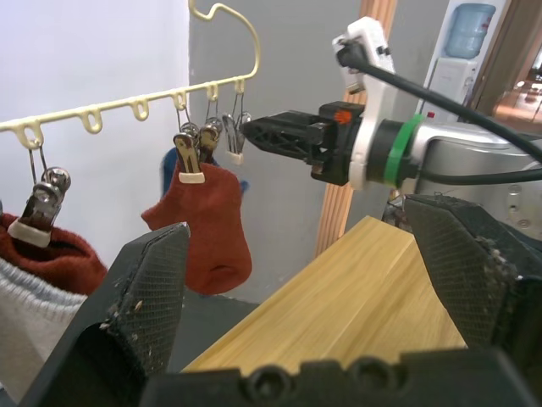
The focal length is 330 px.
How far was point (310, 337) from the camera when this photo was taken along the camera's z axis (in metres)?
0.423

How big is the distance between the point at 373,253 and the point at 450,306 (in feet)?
1.787

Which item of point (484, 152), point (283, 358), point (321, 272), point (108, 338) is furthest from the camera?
point (321, 272)

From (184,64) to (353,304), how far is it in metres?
0.867

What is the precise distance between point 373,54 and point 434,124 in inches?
2.28

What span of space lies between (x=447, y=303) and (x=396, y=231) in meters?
0.627

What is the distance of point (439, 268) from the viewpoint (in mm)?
88

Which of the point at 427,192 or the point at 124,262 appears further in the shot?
the point at 427,192

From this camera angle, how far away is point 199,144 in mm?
225

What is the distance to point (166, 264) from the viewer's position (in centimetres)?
8.7

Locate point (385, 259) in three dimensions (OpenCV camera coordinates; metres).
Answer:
(0.196, 0.103, 0.595)

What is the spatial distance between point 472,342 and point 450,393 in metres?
0.032

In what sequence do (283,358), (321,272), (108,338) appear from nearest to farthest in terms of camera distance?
1. (108,338)
2. (283,358)
3. (321,272)

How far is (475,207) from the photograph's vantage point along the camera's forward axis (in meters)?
0.084

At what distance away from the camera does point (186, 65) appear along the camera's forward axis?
102.5 cm

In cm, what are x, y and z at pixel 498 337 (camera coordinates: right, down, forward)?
(4.4, 2.7, 6.6)

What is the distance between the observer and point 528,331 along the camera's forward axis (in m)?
0.061

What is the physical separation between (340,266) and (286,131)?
0.373 meters

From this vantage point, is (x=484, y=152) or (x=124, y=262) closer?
(x=124, y=262)

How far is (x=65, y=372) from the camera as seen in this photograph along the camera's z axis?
5.8cm

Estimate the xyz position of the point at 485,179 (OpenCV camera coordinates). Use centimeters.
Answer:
(11.6, -1.2, 18.5)

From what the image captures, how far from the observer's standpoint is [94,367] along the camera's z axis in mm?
61
